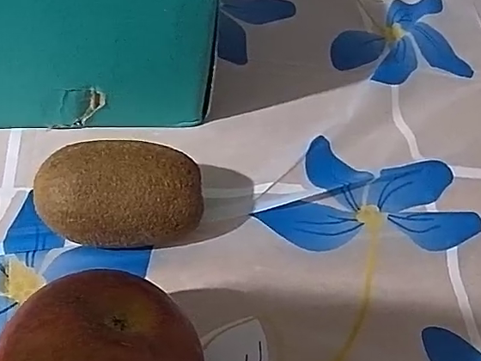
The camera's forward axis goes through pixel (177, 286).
Q: With axes x right, y down, z forward, give the vector in cm that goes from the camera to the kiwi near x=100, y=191.
A: -2.7, -2.9, 24.0
Q: Assuming the axes x right, y down, z forward, what is the location of the red apple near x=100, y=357 in cm relative to the camera?
A: -2.0, 2.5, 18.0
